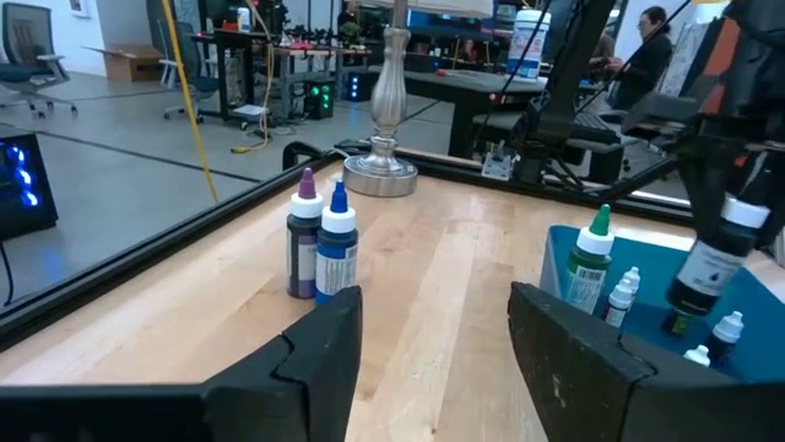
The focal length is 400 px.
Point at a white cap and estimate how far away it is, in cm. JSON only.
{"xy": [726, 330], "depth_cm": 32.9}
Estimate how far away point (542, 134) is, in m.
0.66
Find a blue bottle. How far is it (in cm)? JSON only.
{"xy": [336, 238], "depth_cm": 32.2}
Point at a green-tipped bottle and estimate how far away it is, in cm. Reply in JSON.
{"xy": [590, 253], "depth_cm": 32.6}
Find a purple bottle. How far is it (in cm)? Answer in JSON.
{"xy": [303, 220], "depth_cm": 33.8}
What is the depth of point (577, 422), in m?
0.07
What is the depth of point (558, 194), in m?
0.69
